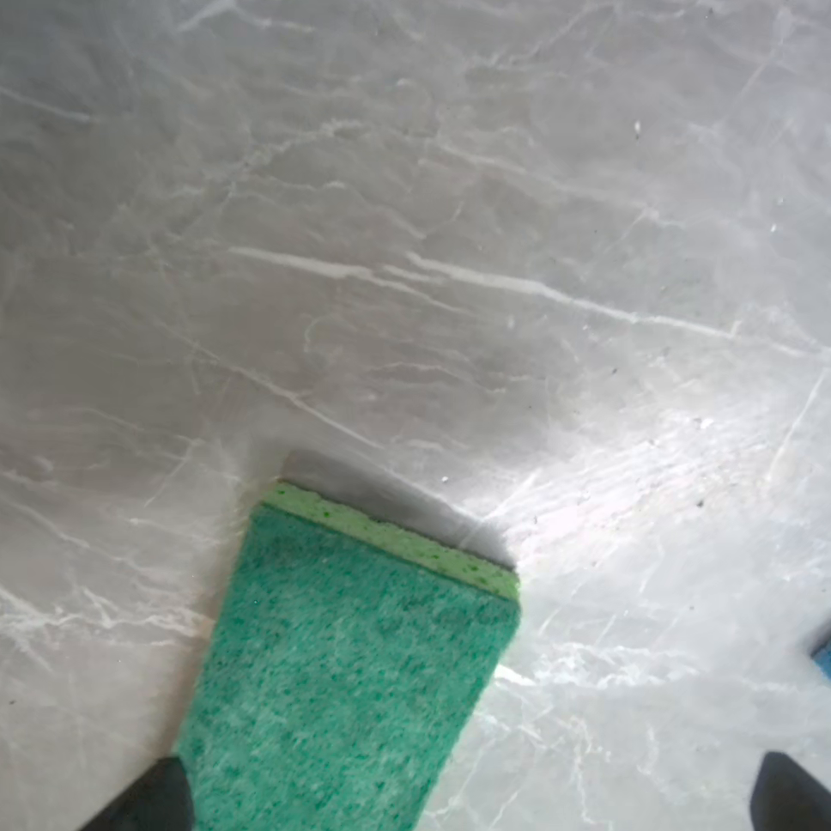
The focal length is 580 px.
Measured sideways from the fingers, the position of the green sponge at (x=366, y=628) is 0.028 m to the left.
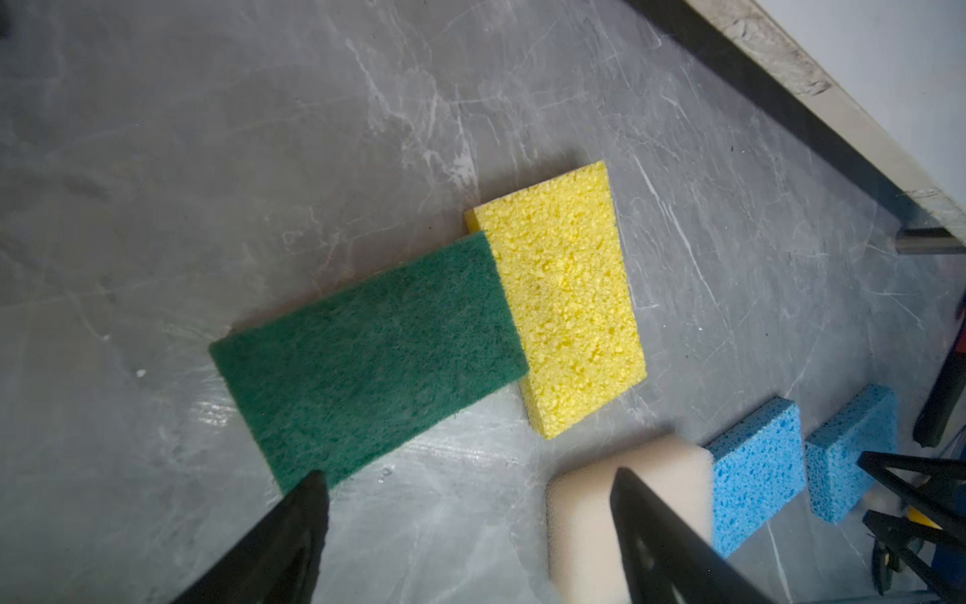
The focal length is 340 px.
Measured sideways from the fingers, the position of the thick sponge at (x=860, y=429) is 0.355 m to the right.
